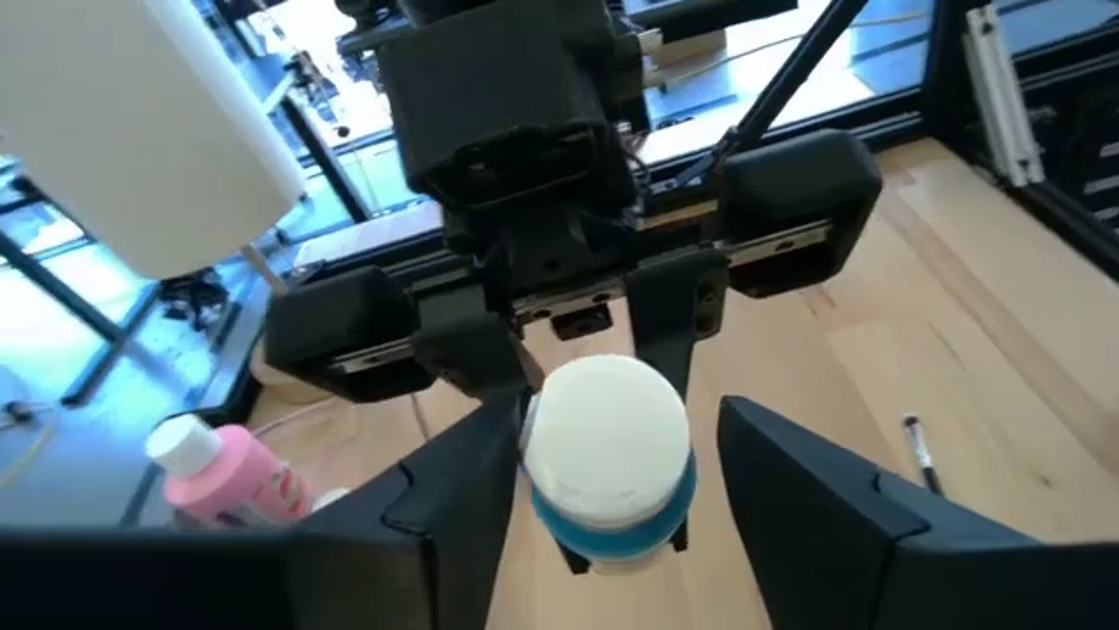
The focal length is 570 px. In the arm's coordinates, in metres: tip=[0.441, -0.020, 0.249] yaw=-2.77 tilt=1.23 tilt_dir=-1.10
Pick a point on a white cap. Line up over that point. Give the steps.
White cap: at (605, 441)
Spot straight below the gripper: (617, 419)
Gap right in the image ~ 0.000 m
Gap up in the image ~ -0.016 m
Image right, in the arm's axes = (cos(yaw), sin(yaw)) = (cos(-2.77), sin(-2.77)) = (-0.932, -0.363)
Image up, in the arm's axes = (-sin(yaw), cos(yaw)) = (0.363, -0.932)
Move = gap right * image right + gap up * image up = 0.000 * (-0.932, -0.363) + (-0.016) * (0.363, -0.932) = (-0.006, 0.015) m
Goal = tip + move = (0.441, -0.020) + (-0.006, 0.015) = (0.435, -0.005) m
Length of the move = sqrt((-0.006)**2 + 0.015**2) = 0.016 m
Lined up already (within 0.02 m)? 0.016 < 0.02, so yes
